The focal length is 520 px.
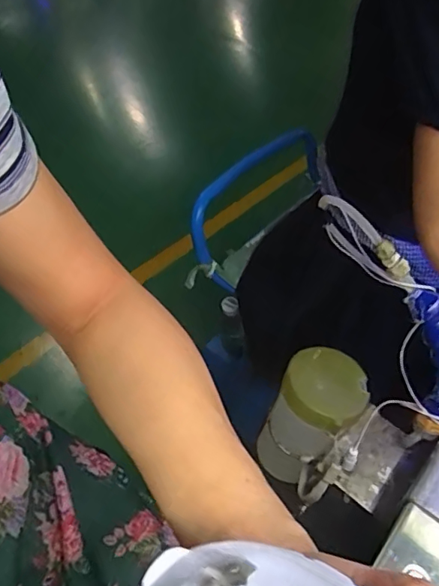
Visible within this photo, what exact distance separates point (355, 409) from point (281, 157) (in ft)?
3.259

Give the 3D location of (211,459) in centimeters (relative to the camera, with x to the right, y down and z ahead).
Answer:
(-0.5, 9.1, 28.4)

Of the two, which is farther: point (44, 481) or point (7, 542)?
point (44, 481)

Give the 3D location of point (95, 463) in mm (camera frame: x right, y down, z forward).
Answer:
(-115, 157, 483)

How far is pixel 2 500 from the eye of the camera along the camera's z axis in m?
0.370

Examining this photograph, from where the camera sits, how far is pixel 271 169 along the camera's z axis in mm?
1364

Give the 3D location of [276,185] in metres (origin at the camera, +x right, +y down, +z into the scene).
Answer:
(0.154, -0.290, 1.379)

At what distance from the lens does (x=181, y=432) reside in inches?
11.54

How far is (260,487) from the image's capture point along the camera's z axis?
0.279 meters

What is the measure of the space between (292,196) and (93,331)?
1.097 m

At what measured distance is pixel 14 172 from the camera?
0.858ft

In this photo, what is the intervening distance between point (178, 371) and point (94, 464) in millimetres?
208

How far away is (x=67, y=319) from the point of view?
1.115 ft

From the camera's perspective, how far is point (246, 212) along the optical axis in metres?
1.454

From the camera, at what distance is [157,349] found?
33.8 cm

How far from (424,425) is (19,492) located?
314 mm

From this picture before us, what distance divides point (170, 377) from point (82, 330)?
0.237 ft

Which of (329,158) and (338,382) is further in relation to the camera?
(329,158)

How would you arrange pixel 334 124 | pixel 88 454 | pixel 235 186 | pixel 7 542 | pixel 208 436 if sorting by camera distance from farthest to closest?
pixel 235 186
pixel 334 124
pixel 88 454
pixel 7 542
pixel 208 436

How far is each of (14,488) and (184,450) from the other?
6.70 inches

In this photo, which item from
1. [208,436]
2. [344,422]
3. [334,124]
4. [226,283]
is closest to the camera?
[208,436]

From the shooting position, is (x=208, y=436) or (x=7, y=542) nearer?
(x=208, y=436)

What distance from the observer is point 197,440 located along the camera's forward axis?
292 mm
